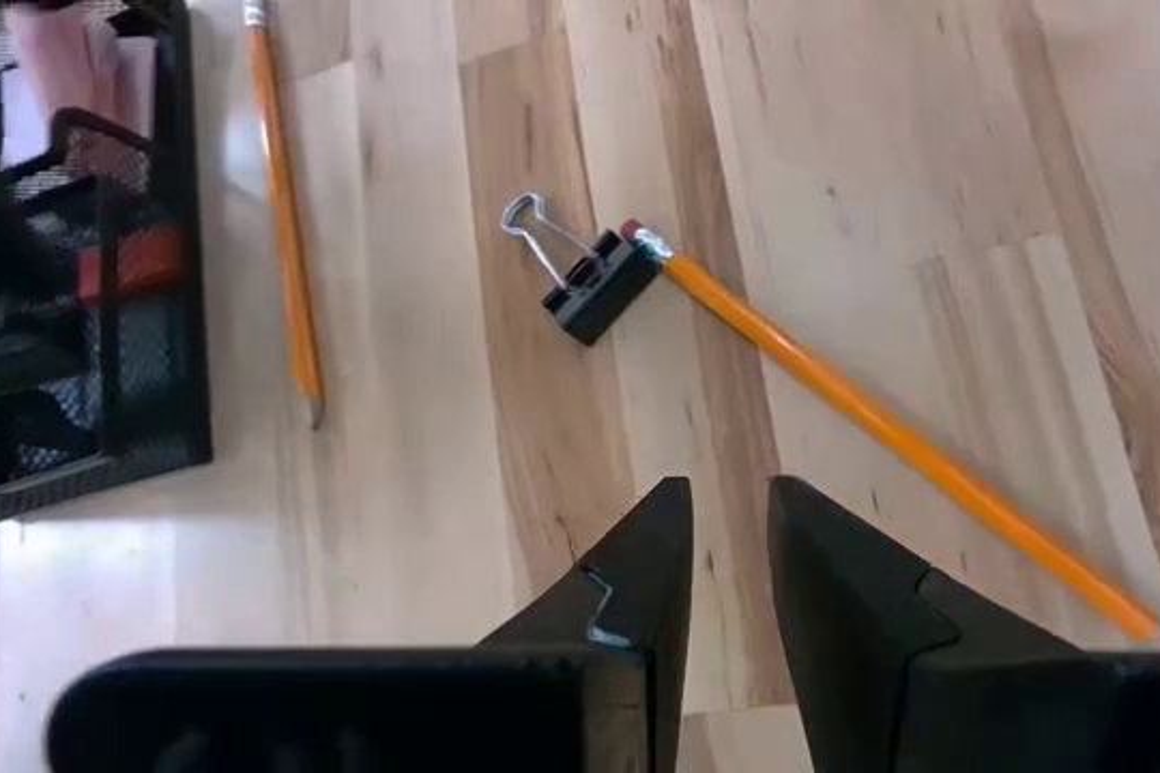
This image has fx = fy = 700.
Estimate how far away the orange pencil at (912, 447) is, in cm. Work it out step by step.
Actual size ≈ 18.0 cm
Endpoints: (626, 228), (1156, 635)
Apparent size = √((1156 - 626)² + (635 - 228)²) = 668 px
Distance from the camera = focal length · actual size / apparent size = 700 · 18.0 / 668 = 18.9 cm
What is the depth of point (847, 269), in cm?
20.5
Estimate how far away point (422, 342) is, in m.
0.24
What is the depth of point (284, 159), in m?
0.27
